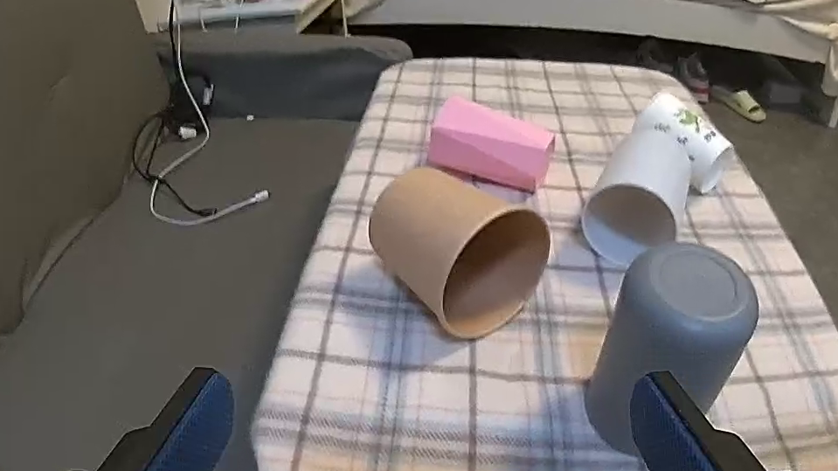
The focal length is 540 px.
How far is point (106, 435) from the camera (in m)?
0.486
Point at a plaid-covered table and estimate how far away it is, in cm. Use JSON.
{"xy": [451, 417], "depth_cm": 28.6}
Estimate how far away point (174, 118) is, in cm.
98.1
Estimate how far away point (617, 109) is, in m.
0.579
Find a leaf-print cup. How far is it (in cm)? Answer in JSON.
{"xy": [691, 146], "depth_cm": 42.4}
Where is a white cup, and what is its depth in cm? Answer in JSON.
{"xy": [634, 198], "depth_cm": 36.1}
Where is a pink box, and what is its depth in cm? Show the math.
Position in the image: (492, 152)
Endpoints: (430, 126), (549, 165)
Span in the image = √((549 - 430)² + (165 - 126)²) = 125 px
Actual span ≈ 10.3 cm
Depth = focal length · actual span / span in the image = 540 · 10.3 / 125 = 44.5 cm
